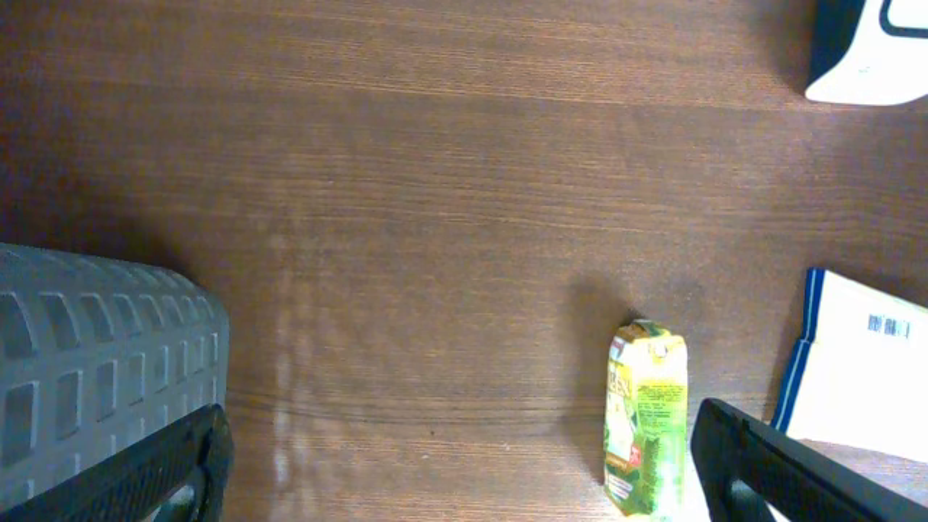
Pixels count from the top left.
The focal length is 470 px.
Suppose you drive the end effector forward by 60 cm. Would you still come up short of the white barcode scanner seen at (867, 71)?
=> no
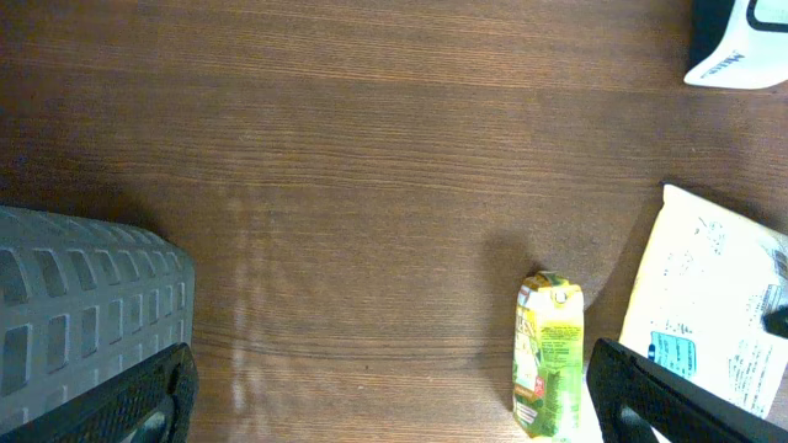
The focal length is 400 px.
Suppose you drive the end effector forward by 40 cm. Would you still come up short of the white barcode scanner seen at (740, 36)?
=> no
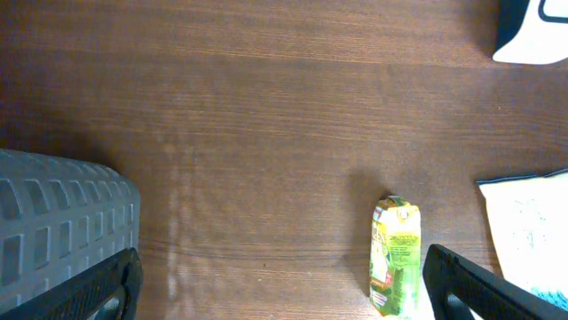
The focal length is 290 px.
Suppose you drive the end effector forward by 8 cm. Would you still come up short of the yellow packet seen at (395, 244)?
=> yes
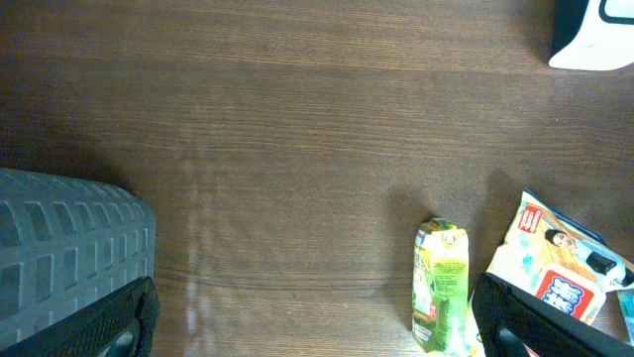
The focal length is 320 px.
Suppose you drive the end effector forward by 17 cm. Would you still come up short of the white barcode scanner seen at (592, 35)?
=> yes
